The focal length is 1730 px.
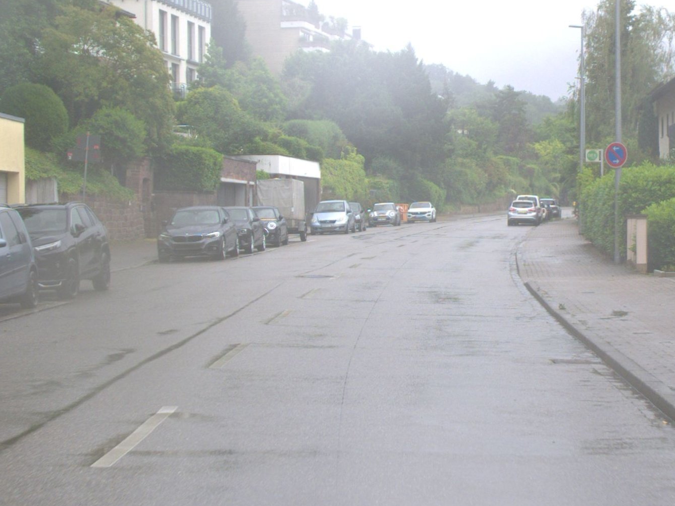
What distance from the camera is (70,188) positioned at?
50.3 m

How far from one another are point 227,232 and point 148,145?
34.2 feet

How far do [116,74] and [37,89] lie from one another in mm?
7224

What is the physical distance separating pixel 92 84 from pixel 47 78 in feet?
11.6

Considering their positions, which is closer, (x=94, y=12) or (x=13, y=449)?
(x=13, y=449)

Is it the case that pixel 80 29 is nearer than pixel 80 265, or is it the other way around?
pixel 80 265

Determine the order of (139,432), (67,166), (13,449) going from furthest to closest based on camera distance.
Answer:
1. (67,166)
2. (139,432)
3. (13,449)

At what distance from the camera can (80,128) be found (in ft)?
177

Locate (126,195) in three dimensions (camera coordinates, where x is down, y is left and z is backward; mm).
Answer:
(-1896, 7033, -57992)

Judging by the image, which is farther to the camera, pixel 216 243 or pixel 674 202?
pixel 216 243

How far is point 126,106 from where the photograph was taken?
56435 millimetres

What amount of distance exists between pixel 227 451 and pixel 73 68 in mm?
52204

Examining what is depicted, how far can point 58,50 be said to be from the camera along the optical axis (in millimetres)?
65778

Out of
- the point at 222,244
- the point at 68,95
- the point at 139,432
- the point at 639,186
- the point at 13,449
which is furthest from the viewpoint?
the point at 68,95

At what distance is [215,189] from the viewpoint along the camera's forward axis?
66939 millimetres

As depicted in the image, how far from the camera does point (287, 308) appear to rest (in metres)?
24.7

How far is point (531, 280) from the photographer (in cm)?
3354

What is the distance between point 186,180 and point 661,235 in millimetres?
32052

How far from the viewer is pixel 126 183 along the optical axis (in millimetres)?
57456

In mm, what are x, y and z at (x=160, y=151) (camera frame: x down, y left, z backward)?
(-3786, 6605, -64760)

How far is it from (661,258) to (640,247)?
3.07 m

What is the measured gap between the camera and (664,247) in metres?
36.9

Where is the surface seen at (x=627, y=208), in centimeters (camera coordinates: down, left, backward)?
(-105, -689, -4084)
